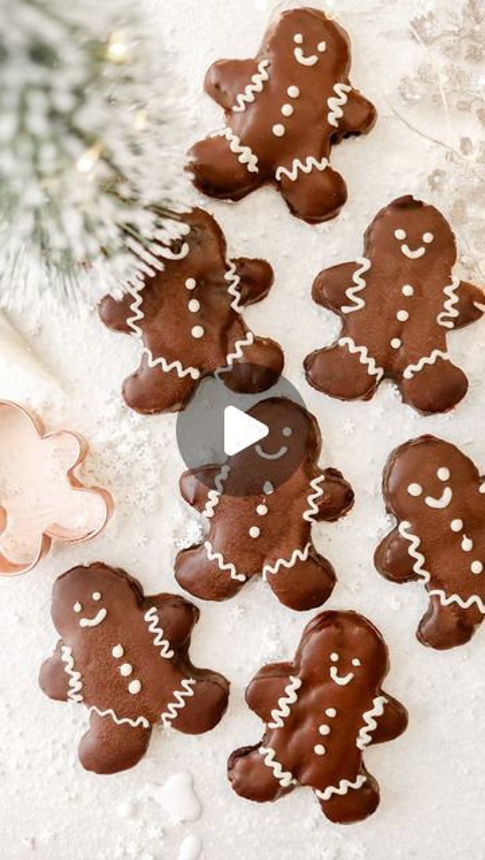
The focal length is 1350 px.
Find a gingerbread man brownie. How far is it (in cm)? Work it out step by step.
Location: (284, 118)
Edge pixels: (238, 199), (321, 14)
Size in the image = √((321 - 238)² + (199 - 14)²) = 203 px
Actual size ≈ 8.3 cm
Distance = focal length × actual size / size in the image = 1350 × 8.3 / 203 = 55.2 cm
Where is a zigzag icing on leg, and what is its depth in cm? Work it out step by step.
Location: (121, 718)
Edge pixels: (89, 710), (149, 726)
Size in the image = √((149 - 89)² + (726 - 710)²) = 62 px
Actual size ≈ 2.6 cm
Distance = focal length × actual size / size in the image = 1350 × 2.6 / 62 = 56.6 cm
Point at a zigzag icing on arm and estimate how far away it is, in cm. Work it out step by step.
Location: (414, 550)
Edge pixels: (403, 520), (426, 582)
Size in the image = √((426 - 403)² + (582 - 520)²) = 66 px
Actual size ≈ 2.7 cm
Distance = focal length × actual size / size in the image = 1350 × 2.7 / 66 = 55.2 cm
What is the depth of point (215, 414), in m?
0.569
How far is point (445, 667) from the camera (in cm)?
57.8
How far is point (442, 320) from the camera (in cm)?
55.4
